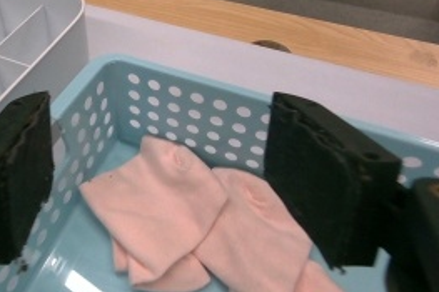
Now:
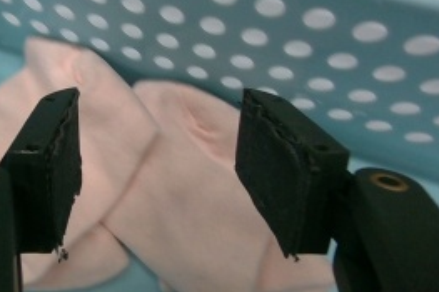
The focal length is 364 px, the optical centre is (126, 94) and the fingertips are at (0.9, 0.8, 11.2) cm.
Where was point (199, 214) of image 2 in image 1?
[256, 249]
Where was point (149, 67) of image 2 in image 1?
[221, 159]
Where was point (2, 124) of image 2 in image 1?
[129, 187]
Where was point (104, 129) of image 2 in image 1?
[195, 193]
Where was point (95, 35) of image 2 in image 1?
[189, 137]
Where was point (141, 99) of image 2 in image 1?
[217, 176]
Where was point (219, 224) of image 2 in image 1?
[269, 255]
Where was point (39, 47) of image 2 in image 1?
[152, 142]
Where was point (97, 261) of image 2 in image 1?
[190, 276]
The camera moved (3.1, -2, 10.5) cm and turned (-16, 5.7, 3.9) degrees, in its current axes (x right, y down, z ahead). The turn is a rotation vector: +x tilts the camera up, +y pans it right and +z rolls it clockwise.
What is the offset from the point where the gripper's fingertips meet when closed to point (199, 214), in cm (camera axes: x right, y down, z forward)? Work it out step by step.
In image 1: (256, 249)
Lens distortion: small
Corrected for the turn = (256, 249) rotated by (16, -5.7, -3.9) degrees = (215, 129)
Disparity in y = 129 − 214 = -85 px
Pixels from centre = 129 − 94 = 35 px
Depth = (focal length × move down − pixels from centre × move ahead) / disparity = (364 × (-2) − 35 × 10.5) / (-85) = (-728 − 367.5) / (-85) = -1095.5 / (-85) = 12.9 cm
Right of the camera = (x − centre x) × depth / focal length = (199 − 126) × 12.9 / 364 = 2.6 cm
Down from the camera = (y − centre y) × depth / focal length = (214 − 94) × 12.9 / 364 = 4.3 cm
From the fingertips = (right, down, depth) − fingertips = (2.6, 4.3, 12.9) − (0.9, 0.8, 11.2) = (1.7, 3.5, 1.7) cm
Is that point where the fingertips would close? no
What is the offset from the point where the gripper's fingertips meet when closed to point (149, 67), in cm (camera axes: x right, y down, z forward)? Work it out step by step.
In image 1: (221, 159)
Lens distortion: small
Corrected for the turn = (221, 159) rotated by (16, -5.7, -3.9) degrees = (183, 51)
Disparity in x = 183 − 149 = 34 px
Pixels from centre = 183 − 126 = 57 px
Depth = (focal length × move right − pixels from centre × move ahead) / disparity = (364 × 3.1 − 57 × 10.5) / 34 = (1128.4 − 598.5) / 34 = 529.9 / 34 = 15.6 cm
Right of the camera = (x − centre x) × depth / focal length = (149 − 126) × 15.6 / 364 = 1.0 cm
Down from the camera = (y − centre y) × depth / focal length = (67 − 94) × 15.6 / 364 = -1.2 cm
From the fingertips = (right, down, depth) − fingertips = (1.0, -1.2, 15.6) − (0.9, 0.8, 11.2) = (0.1, -2.0, 4.4) cm
Is that point where the fingertips would close? no
